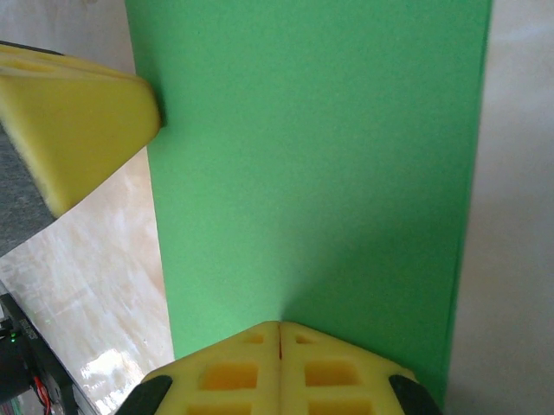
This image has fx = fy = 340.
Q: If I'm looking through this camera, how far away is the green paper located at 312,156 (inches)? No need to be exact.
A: 3 inches
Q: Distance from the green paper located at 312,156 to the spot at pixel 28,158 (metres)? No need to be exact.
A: 0.06 metres
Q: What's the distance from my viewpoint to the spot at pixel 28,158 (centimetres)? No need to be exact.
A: 8 centimetres
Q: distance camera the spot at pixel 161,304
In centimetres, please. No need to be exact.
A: 14 centimetres
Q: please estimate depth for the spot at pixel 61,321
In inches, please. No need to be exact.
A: 10 inches
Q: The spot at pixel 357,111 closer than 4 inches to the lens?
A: yes
